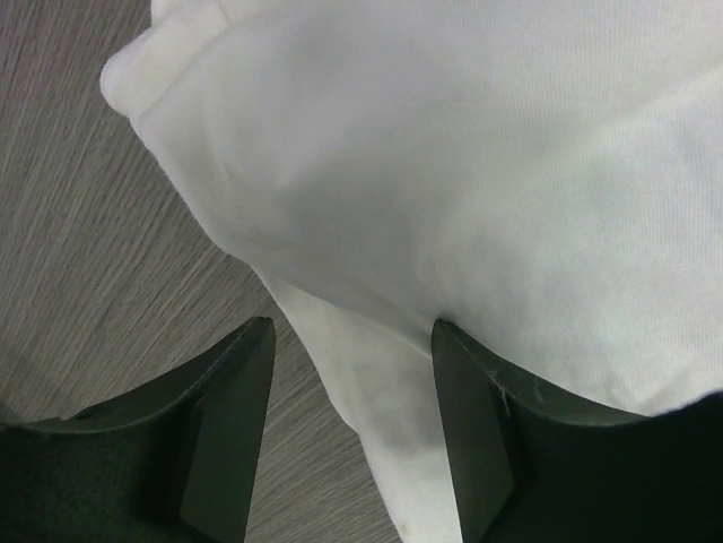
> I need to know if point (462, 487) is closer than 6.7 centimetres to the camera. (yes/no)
No.
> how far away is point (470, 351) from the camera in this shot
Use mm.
109 millimetres.
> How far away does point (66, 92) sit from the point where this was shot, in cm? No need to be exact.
17 centimetres.
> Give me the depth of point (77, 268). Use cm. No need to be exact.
21 centimetres.
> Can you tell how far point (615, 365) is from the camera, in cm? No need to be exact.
14 centimetres.
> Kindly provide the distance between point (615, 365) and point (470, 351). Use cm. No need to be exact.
6 centimetres.
